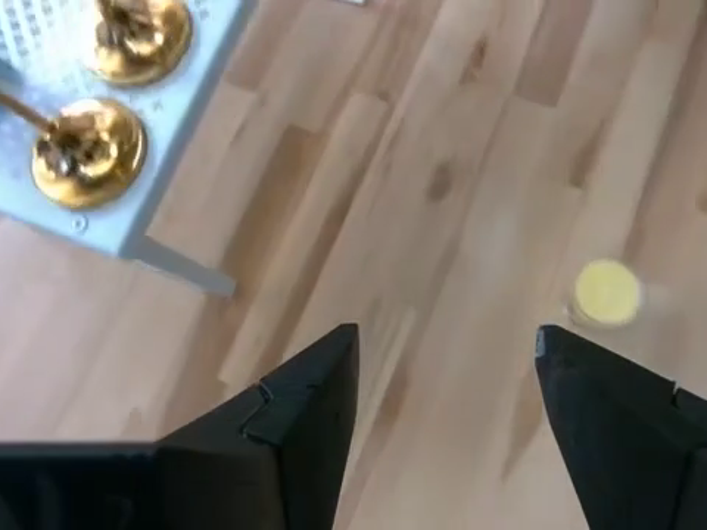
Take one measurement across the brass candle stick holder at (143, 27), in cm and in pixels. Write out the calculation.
True size ≈ 5.3 cm
Edges: (95, 42), (189, 42)
Apparent size = 189 − 95 = 94 px
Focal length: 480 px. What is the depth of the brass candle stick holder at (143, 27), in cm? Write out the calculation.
Distance from the camera = focal length × true size ÷ apparent size = 480 × 5.3 ÷ 94 = 27.1 cm
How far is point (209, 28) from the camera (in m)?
0.283
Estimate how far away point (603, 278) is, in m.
0.342
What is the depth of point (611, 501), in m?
0.075
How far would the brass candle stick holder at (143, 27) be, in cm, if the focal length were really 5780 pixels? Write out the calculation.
Distance from the camera = focal length × true size ÷ apparent size = 5780 × 5.3 ÷ 94 = 325.9 cm
